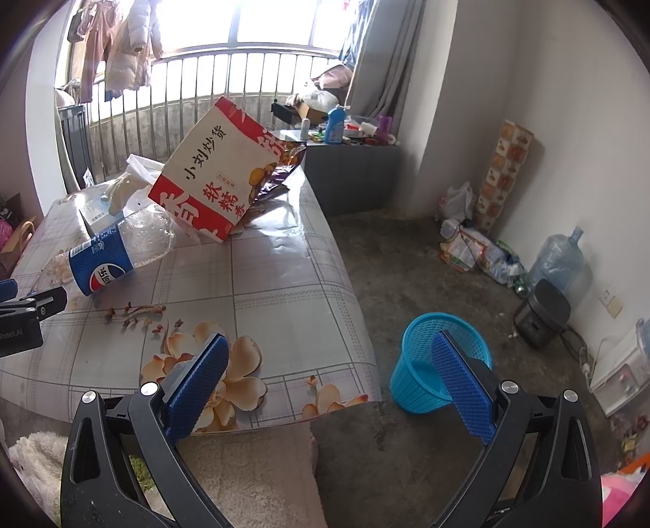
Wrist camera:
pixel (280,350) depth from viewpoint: 21 centimetres
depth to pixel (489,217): 132 centimetres
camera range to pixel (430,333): 62 centimetres
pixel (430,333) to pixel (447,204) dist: 99 centimetres
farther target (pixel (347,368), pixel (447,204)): pixel (447,204)
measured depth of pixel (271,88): 179 centimetres
